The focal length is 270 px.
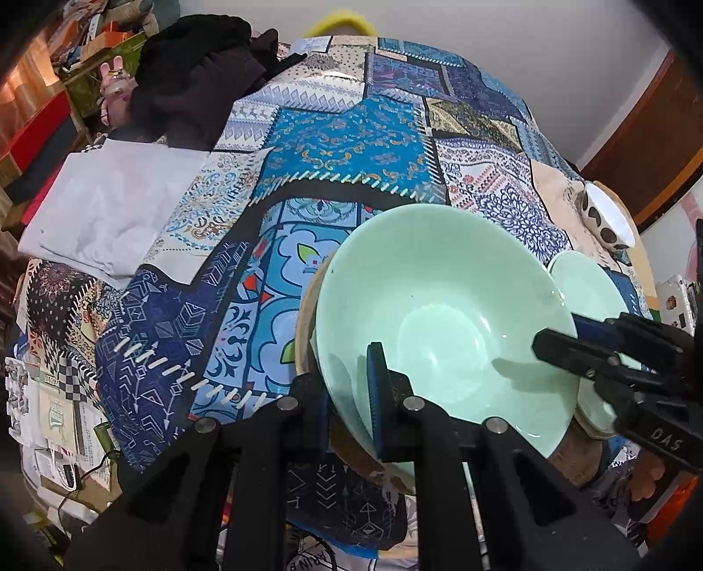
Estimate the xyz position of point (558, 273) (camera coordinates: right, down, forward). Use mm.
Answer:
(188, -9, 195)

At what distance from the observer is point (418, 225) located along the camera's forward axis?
0.141 m

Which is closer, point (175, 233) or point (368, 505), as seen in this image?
point (368, 505)

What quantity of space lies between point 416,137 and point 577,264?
0.261 metres

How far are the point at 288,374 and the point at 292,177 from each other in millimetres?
185

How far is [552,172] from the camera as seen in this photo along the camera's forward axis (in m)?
0.339

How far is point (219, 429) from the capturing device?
0.211 feet

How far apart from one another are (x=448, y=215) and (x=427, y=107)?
355 mm

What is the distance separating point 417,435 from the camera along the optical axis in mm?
68

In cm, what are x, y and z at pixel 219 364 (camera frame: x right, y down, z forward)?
(-8.7, 5.3, 15.7)

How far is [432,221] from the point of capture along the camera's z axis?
0.142 m

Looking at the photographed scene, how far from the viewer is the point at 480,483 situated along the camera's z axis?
55 mm

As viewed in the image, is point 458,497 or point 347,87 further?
point 347,87

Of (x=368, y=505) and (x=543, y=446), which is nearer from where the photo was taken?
(x=543, y=446)

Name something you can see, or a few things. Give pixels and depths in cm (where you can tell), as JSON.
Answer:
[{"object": "folded white cloth", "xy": [110, 211]}, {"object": "tan bowl", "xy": [306, 316]}, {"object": "pale green bowl", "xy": [439, 307], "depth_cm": 15.7}, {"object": "patchwork cloth", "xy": [343, 145], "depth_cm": 28.5}]

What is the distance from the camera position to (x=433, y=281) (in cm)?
15.6

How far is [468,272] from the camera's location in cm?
15.5

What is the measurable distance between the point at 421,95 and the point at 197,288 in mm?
479
